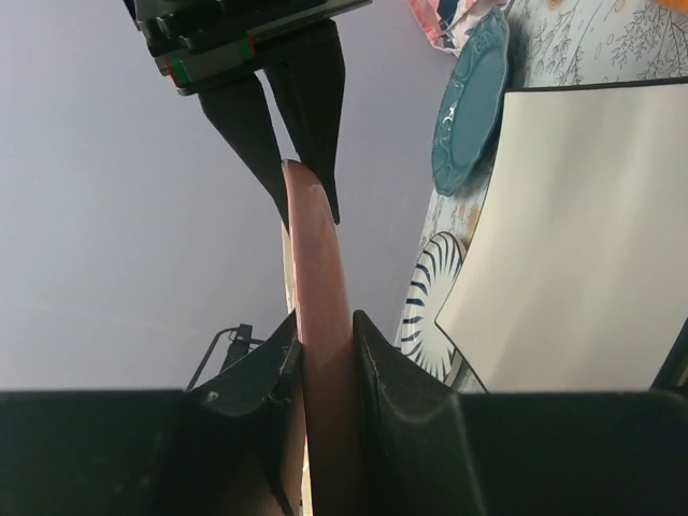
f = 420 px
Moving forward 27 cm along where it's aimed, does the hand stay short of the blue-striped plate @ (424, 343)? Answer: Nope.
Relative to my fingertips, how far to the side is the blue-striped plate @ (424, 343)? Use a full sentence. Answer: The horizontal offset in the image from the tool tip to the blue-striped plate @ (424, 343) is 11.2 cm to the right.
